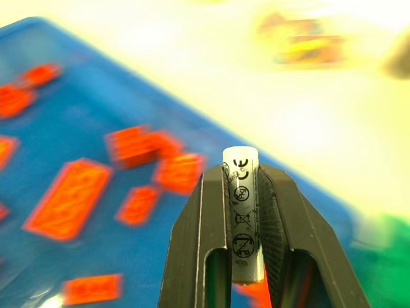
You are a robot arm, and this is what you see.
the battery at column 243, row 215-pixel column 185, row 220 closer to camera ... Pixel column 185, row 220
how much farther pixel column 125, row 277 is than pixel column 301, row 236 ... 12.7cm
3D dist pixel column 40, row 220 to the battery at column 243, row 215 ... 19.0cm
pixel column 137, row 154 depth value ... 23.5cm
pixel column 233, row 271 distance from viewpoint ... 8.5cm
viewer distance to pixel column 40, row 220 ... 20.4cm
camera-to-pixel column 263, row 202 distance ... 8.2cm
